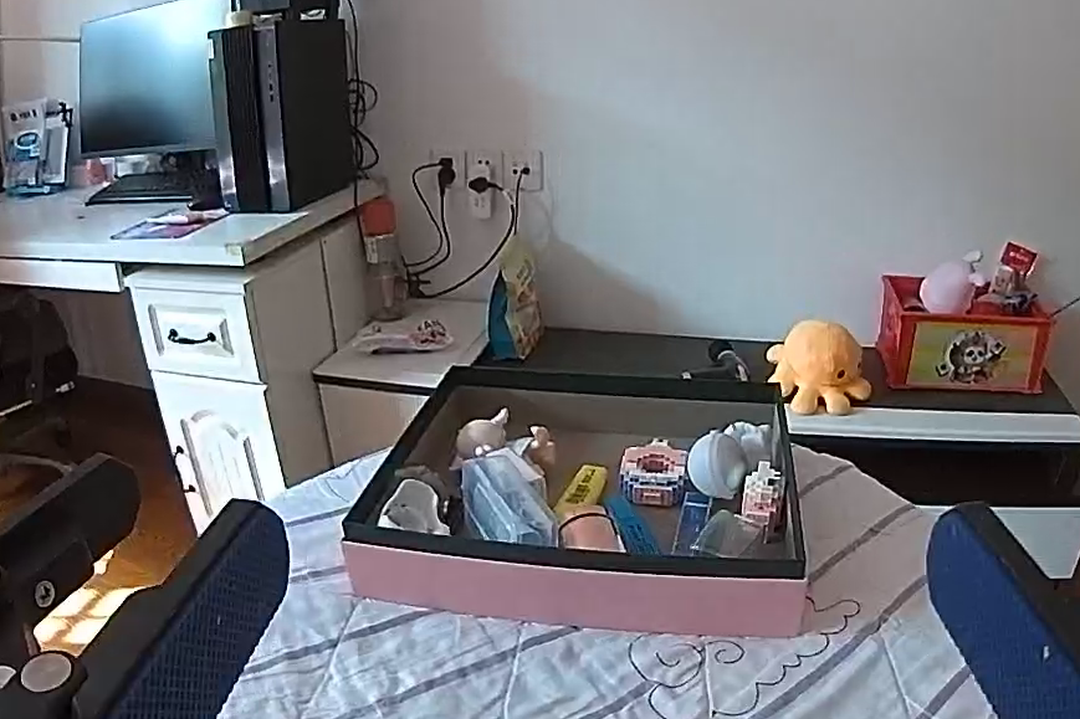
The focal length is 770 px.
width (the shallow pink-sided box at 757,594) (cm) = 29
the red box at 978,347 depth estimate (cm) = 134
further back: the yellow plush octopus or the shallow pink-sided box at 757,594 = yellow plush octopus
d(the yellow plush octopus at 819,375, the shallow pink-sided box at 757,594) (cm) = 96
